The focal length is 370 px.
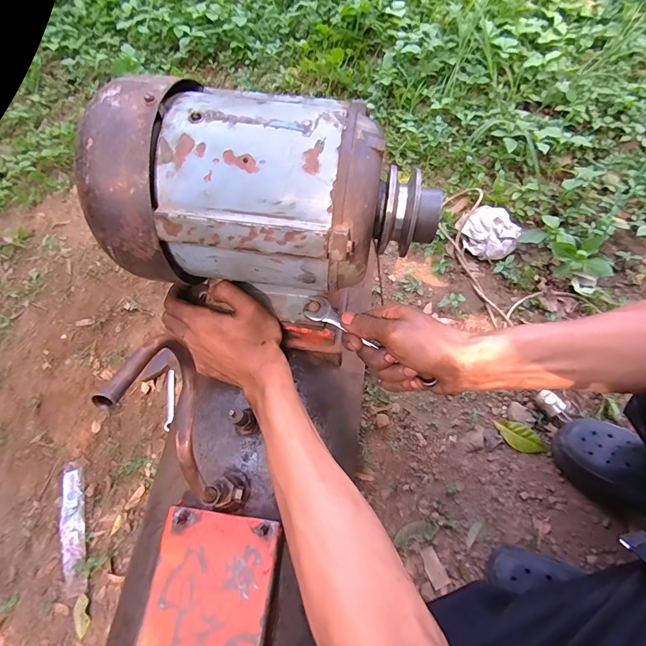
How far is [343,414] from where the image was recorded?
0.440 m

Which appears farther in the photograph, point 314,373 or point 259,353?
point 314,373

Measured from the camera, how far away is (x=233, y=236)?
262 millimetres

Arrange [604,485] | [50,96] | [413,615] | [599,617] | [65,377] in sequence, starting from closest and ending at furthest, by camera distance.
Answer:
[413,615] → [599,617] → [604,485] → [65,377] → [50,96]

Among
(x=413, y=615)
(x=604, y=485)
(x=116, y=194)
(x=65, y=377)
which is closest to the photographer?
(x=413, y=615)

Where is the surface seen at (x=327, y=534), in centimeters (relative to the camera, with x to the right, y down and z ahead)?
(0.3, 14.5, 25.2)

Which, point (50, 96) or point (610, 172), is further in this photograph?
point (50, 96)

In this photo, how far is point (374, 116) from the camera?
0.928 metres

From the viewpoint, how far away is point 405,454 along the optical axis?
2.108ft

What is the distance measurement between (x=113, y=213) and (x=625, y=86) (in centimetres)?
117.2

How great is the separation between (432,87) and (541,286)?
22.71 inches

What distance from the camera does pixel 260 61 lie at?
1.003 m

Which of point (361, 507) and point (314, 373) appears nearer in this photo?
point (361, 507)

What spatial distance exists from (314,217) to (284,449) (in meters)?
0.183

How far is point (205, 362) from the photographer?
36.6 cm

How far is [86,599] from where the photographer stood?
568 millimetres

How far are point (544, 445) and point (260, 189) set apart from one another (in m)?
0.654

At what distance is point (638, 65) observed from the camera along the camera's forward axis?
0.910 metres

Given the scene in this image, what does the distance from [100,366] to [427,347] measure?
68.6 cm

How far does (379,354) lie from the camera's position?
33.3cm

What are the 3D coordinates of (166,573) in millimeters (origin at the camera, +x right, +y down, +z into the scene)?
(-136, 219, 320)

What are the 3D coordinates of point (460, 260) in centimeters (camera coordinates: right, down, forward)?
(29.5, -13.4, 78.7)

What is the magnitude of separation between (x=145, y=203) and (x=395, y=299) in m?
0.576
